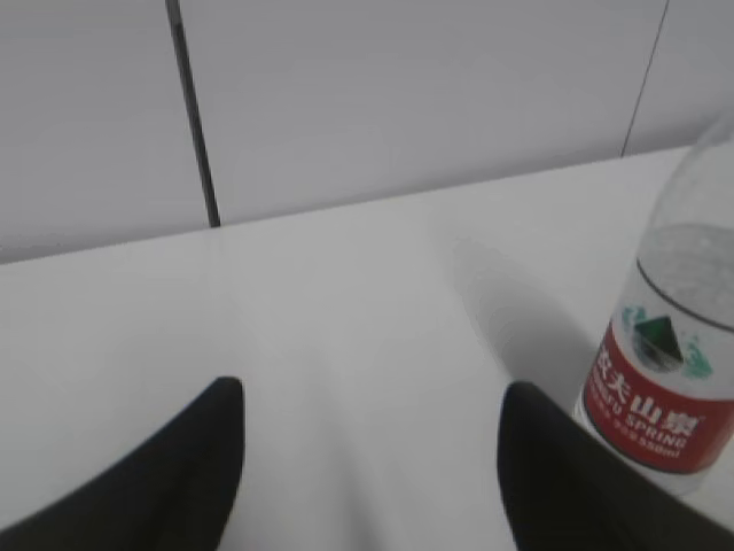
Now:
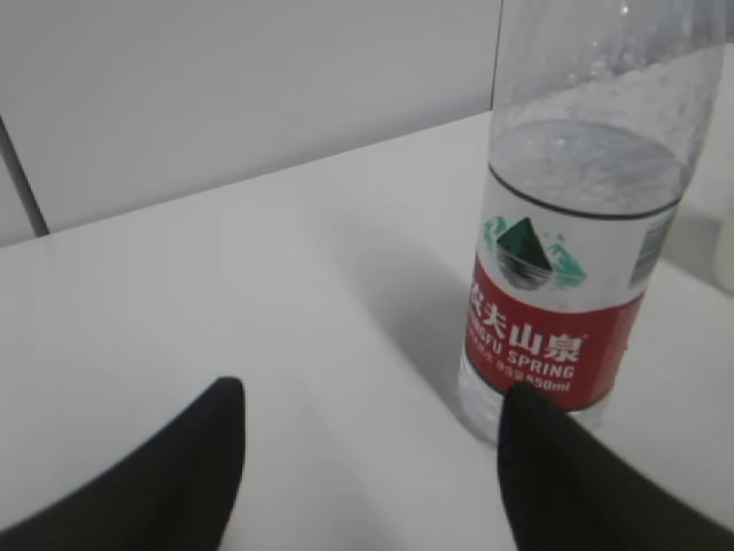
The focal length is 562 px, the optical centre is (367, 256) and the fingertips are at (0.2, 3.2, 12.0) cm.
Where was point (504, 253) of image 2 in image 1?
[640, 337]
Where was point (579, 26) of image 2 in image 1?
out of view
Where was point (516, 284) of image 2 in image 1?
[646, 364]
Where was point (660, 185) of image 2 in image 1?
out of view
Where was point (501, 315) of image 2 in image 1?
[627, 384]
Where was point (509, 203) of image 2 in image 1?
[653, 300]
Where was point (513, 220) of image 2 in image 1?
[653, 314]
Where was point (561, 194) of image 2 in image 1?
[706, 306]
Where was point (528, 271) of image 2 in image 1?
[660, 357]
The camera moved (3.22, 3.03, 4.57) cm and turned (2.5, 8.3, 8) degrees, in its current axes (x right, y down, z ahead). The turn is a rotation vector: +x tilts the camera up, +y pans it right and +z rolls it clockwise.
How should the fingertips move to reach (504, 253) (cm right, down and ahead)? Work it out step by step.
In image 1: (640, 337)
Lens distortion: small
Corrected for the turn = (640, 337) rotated by (-2.5, -8.3, -8) degrees = (556, 325)
Disparity in y = 325 - 253 = 72 px
Pixels from centre = 325 - 256 = 69 px
Depth = (focal length * move down - pixels from centre * move ahead) / disparity = (562 * 3.03 - 69 * 4.57) / 72 = (1702.86 - 315.33) / 72 = 1387.53 / 72 = 19.3 cm
Right of the camera = (x - centre x) * depth / focal length = (504 - 367) * 19.3 / 562 = 4.7 cm
Down from the camera = (y - centre y) * depth / focal length = (253 - 256) * 19.3 / 562 = -0.1 cm
From the fingertips = (right, down, depth) - fingertips = (4.7, -0.1, 19.3) - (0.2, 3.2, 12.0) = (4.5, -3.3, 7.3) cm
Is that point where the fingertips would close? no
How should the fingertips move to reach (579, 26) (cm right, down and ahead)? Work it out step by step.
In image 1: out of view, so can't triangulate
Depth ≈ 16.6 cm
Right of the camera = (x - centre x) * depth / focal length = (579 - 367) * 16.6 / 562 = 6.3 cm
Down from the camera = (y - centre y) * depth / focal length = (26 - 256) * 16.6 / 562 = -6.8 cm
From the fingertips = (right, down, depth) - fingertips = (6.3, -6.8, 16.6) - (0.2, 3.2, 12.0) = (6.1, -10.0, 4.6) cm
Is that point where the fingertips would close? no
